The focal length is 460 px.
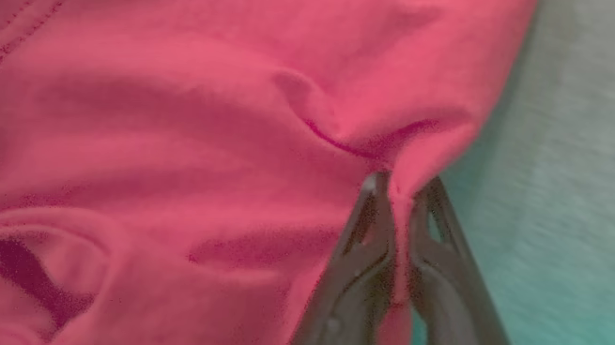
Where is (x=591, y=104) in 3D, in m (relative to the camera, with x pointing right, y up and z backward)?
(0.071, 0.017, -0.105)

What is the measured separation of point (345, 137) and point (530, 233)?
0.048 meters

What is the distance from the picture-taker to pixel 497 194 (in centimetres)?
10.5

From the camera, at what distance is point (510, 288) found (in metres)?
0.097

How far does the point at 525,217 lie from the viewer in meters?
0.101

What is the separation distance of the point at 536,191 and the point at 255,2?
8.5cm

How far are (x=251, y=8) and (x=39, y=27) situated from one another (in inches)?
2.31

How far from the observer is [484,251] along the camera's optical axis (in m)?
0.102

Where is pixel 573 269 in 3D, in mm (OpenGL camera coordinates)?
(58, -22, -93)

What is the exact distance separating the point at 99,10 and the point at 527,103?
0.117 meters

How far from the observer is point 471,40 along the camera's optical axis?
3.60 inches

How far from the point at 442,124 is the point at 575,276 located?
0.146 ft

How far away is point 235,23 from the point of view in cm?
12.2

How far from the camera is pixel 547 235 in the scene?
0.098 meters

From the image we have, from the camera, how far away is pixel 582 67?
109 mm

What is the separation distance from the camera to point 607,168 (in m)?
0.098

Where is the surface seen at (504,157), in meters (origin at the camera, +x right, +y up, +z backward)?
(0.048, 0.004, -0.108)
